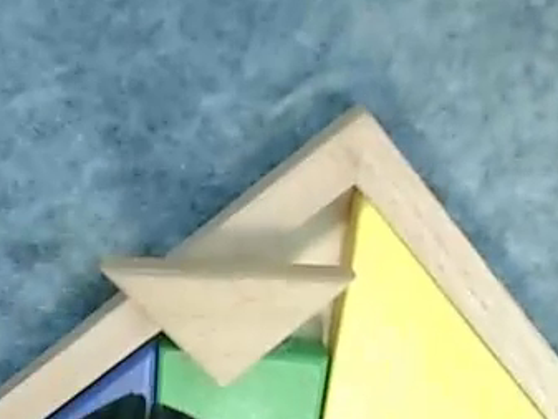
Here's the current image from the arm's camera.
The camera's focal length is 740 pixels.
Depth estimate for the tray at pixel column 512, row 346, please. 15.7cm
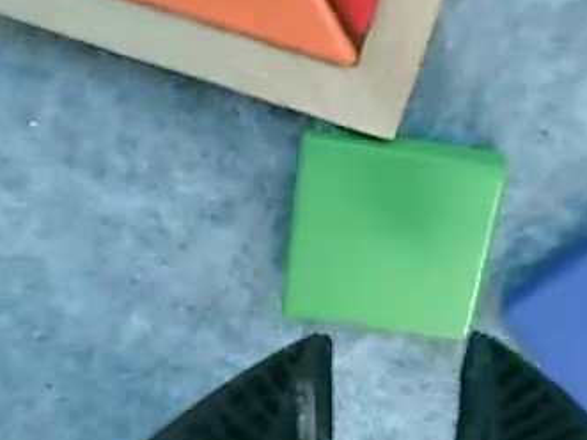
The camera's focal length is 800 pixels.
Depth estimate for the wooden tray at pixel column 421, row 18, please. 12.2cm
